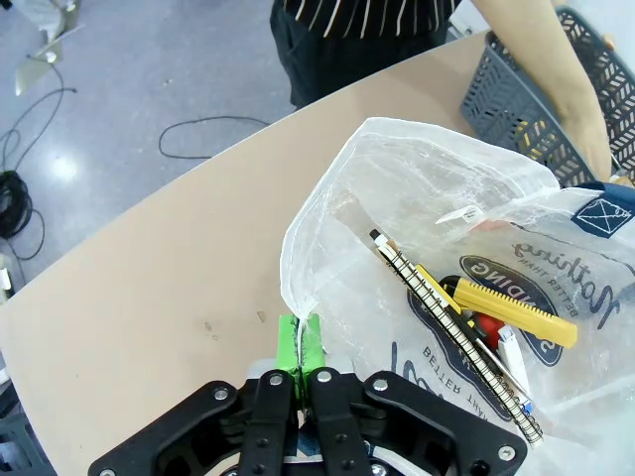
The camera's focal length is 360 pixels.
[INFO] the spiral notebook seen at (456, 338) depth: 9.1 in
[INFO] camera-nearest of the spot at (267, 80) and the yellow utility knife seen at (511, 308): the yellow utility knife seen at (511, 308)
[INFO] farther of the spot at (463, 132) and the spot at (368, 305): the spot at (463, 132)
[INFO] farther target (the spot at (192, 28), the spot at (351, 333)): the spot at (192, 28)
